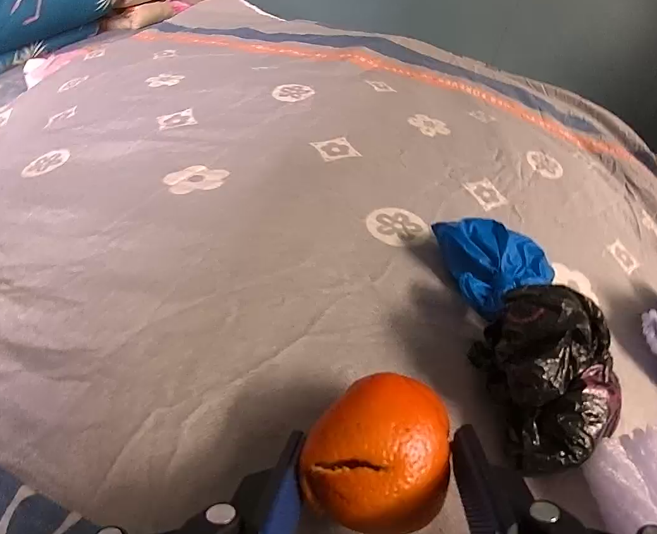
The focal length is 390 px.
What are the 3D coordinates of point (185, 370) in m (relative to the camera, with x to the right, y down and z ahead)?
(-0.061, 0.041, 0.151)

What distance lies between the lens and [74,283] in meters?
0.176

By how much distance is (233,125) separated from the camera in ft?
1.101

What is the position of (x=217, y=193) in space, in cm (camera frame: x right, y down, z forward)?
(-7.5, -5.1, 25.5)

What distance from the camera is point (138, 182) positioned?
0.841ft

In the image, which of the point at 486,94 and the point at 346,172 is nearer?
the point at 346,172

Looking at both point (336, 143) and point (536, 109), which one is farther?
point (536, 109)

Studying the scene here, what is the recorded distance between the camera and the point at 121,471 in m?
0.112

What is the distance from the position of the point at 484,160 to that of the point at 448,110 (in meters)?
0.127

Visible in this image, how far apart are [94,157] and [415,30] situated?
1.472 metres

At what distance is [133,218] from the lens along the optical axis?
0.736 feet

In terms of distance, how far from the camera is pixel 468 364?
0.174m

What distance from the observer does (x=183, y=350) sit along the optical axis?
158mm

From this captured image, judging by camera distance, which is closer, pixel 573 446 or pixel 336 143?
pixel 573 446

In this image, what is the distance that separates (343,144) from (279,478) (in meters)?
0.299

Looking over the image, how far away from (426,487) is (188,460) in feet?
0.282

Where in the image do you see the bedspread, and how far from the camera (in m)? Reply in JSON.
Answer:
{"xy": [160, 267], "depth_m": 0.195}

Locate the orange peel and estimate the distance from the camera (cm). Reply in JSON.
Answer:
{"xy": [378, 454], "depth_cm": 8.5}

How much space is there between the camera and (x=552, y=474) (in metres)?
0.129
